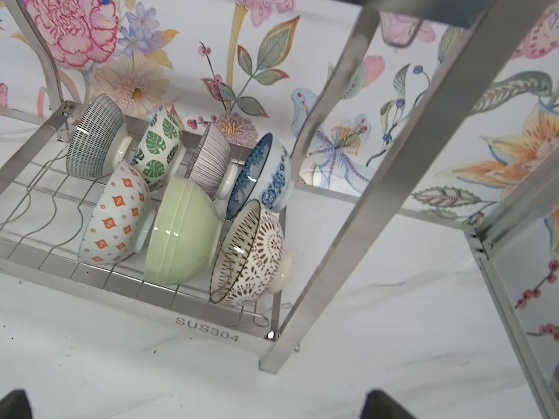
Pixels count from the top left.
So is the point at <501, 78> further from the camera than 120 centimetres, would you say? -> no
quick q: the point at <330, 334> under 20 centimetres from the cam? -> no
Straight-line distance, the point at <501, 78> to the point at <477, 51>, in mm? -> ~441 millimetres
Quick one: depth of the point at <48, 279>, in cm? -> 29.8 centimetres from the camera.
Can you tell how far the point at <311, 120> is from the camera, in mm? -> 455 millimetres.
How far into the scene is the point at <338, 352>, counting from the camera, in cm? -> Its depth is about 42.2 centimetres.
